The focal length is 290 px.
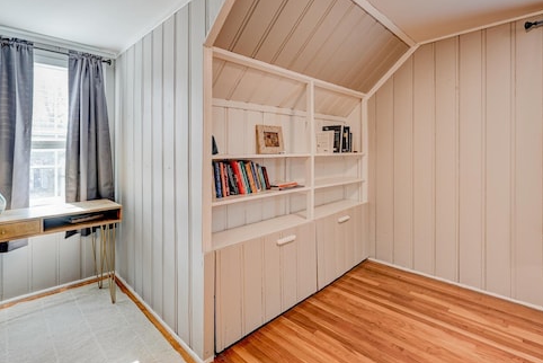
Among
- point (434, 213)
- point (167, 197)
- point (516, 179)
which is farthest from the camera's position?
point (434, 213)

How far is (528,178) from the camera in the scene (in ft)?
7.79

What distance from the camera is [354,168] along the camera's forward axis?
3.33m

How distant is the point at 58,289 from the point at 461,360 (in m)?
3.09

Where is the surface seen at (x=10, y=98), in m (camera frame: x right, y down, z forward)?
(-2.03, -0.65, 2.10)

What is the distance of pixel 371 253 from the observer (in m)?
3.35

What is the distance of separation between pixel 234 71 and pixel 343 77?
1179 millimetres

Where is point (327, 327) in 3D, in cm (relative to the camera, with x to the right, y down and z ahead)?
(38, 101, 213)

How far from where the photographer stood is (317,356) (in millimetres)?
1843

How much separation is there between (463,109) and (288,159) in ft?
5.35

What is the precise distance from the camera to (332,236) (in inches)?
107

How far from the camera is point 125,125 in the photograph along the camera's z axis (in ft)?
8.45

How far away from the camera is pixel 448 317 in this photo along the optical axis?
7.47 feet

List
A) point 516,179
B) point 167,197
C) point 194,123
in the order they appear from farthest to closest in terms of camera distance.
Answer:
point 516,179
point 167,197
point 194,123

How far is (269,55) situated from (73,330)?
2.35 metres

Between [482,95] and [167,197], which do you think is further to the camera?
[482,95]

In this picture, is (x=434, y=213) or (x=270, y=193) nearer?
(x=270, y=193)

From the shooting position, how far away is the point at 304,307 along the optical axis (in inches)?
93.4

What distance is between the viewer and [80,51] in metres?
2.44

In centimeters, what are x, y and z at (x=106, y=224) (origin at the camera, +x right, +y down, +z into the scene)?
(-141, 36, 243)

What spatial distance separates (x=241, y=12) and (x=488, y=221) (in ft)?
8.60

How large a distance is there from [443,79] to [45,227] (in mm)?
3508
